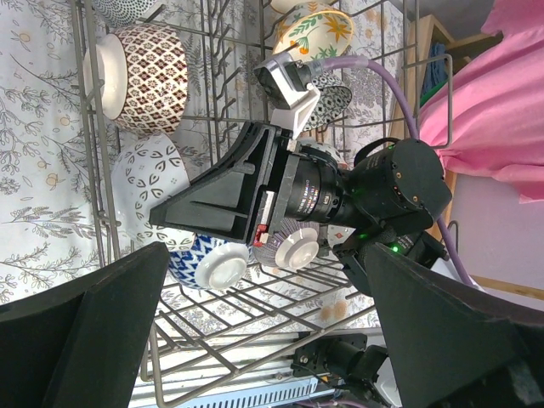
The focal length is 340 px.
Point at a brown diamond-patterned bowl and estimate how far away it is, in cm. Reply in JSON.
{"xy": [155, 99], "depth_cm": 30.1}
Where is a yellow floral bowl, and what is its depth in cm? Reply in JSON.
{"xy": [321, 30], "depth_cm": 48.9}
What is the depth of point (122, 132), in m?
0.41
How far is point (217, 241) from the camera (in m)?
0.36
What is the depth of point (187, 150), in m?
0.46
